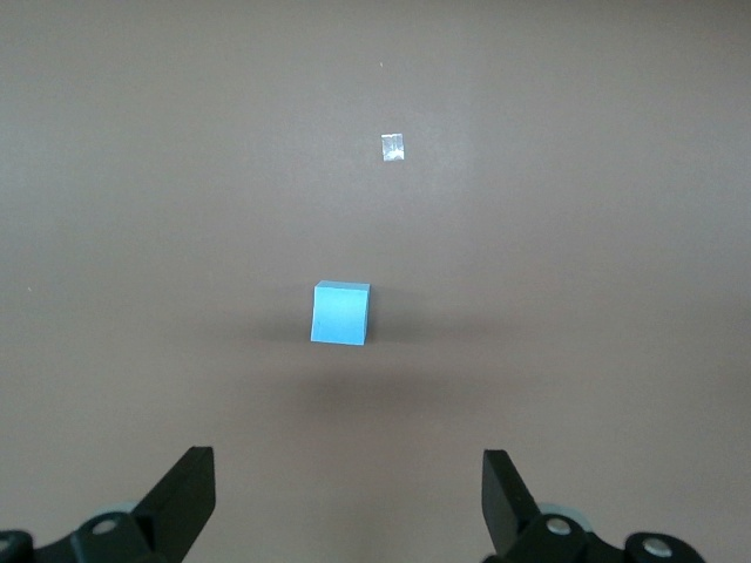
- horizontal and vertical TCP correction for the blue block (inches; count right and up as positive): (-1.2, 0.7)
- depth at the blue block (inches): 19.4
